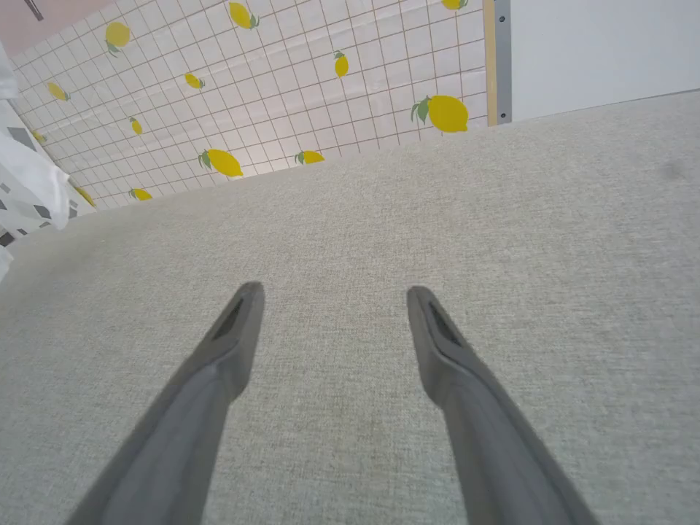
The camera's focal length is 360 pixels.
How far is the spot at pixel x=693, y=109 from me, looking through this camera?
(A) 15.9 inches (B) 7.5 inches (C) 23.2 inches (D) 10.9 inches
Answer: (D) 10.9 inches
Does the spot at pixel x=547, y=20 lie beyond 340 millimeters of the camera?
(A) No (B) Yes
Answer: (B) Yes
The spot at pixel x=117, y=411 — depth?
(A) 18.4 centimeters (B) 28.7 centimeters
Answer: (A) 18.4 centimeters
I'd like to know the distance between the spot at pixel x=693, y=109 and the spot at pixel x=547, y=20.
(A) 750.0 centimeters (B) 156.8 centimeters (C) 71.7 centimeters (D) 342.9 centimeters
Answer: (C) 71.7 centimeters
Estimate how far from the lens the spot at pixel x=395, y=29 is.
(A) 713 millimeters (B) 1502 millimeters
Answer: (A) 713 millimeters
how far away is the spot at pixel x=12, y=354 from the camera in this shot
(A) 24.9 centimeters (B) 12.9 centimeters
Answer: (A) 24.9 centimeters
